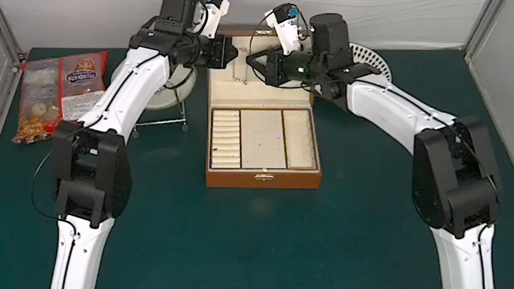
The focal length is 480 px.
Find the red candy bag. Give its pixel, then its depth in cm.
(54, 91), 109.5 cm
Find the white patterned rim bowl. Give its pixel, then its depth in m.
(360, 54), 1.201 m
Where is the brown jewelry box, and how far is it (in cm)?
(262, 135), 99.9 cm
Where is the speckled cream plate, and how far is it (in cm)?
(179, 83), 90.4 cm
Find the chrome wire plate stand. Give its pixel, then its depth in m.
(183, 120), 1.068 m
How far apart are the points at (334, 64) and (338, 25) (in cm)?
6.7
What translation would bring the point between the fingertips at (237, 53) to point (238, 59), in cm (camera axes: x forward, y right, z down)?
0.8, 0.3, 1.3
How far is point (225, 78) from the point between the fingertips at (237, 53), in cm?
7.1
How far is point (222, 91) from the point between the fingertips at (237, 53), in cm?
9.9
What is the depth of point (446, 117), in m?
0.63
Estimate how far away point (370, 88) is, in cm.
72.8
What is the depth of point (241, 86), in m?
1.05
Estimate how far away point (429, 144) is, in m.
0.58
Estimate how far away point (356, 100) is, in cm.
74.3
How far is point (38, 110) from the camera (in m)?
1.06
